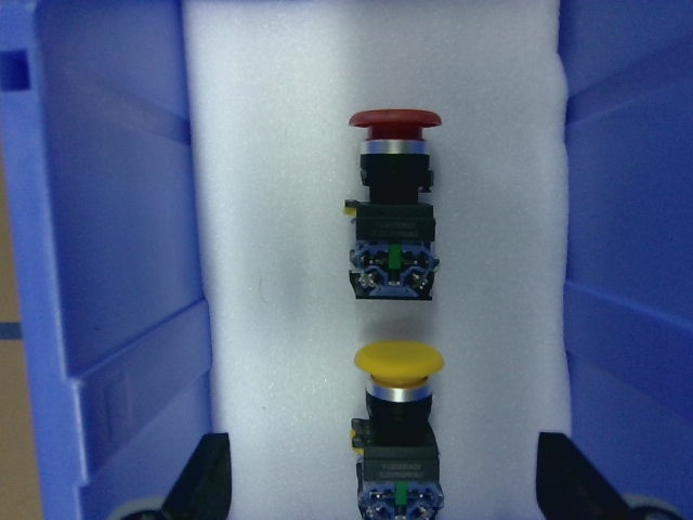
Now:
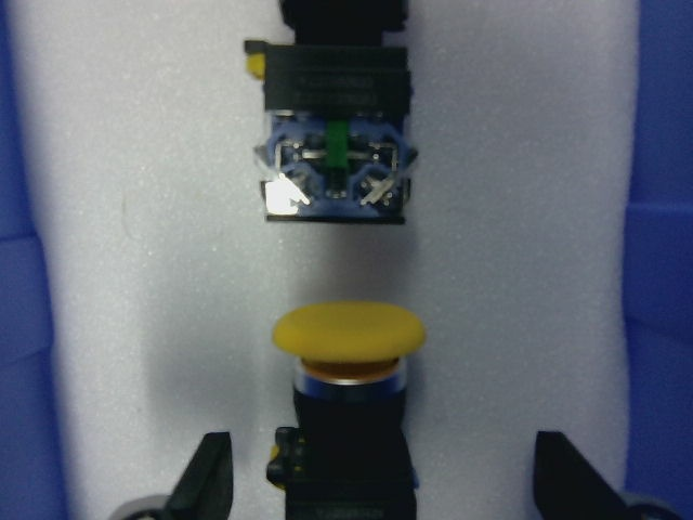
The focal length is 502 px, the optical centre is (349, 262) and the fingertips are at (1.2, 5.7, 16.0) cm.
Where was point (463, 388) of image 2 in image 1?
[466, 395]
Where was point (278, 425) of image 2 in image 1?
[352, 417]
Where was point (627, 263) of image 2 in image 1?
[567, 319]
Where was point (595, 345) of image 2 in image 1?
[547, 367]
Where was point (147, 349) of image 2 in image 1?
[270, 369]
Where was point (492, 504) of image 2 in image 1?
[484, 470]
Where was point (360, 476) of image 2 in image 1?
[406, 445]
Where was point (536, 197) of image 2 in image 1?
[509, 277]
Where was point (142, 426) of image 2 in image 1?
[265, 418]
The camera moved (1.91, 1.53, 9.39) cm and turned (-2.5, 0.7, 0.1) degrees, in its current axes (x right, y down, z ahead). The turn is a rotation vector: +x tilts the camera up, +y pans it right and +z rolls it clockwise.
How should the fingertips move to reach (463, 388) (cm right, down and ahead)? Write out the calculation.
In image 1: (466, 395)
Lens distortion: small, but the point shifts too little to triangulate reliably
Depth by eye ≈ 15.3 cm
Right of the camera = (x - centre x) * depth / focal length = (463 - 349) * 15.3 / 502 = 3.5 cm
Down from the camera = (y - centre y) * depth / focal length = (388 - 262) * 15.3 / 502 = 3.8 cm
From the fingertips = (right, down, depth) - fingertips = (3.5, 3.8, 15.3) - (1.2, 5.7, 16.0) = (2.3, -1.9, -0.7) cm
Is that point where the fingertips would close? no
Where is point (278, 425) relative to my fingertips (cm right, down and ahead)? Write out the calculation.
In image 1: (352, 417)
Lens distortion: small
Corrected for the turn = (352, 417) rotated by (2.5, -0.7, -0.1) degrees = (346, 393)
Disparity in x = 346 - 278 = 68 px
Pixels from centre = 346 - 349 = -3 px
Depth = (focal length * move right - pixels from centre * move ahead) / disparity = (502 * 1.91 - (-3) * 9.39) / 68 = (958.82 - (-28.17)) / 68 = 986.99 / 68 = 14.5 cm
Right of the camera = (x - centre x) * depth / focal length = (278 - 349) * 14.5 / 502 = -2.1 cm
Down from the camera = (y - centre y) * depth / focal length = (425 - 262) * 14.5 / 502 = 4.7 cm
From the fingertips = (right, down, depth) - fingertips = (-2.1, 4.7, 14.5) - (1.2, 5.7, 16.0) = (-3.3, -1.0, -1.5) cm
Is that point where the fingertips would close? maybe
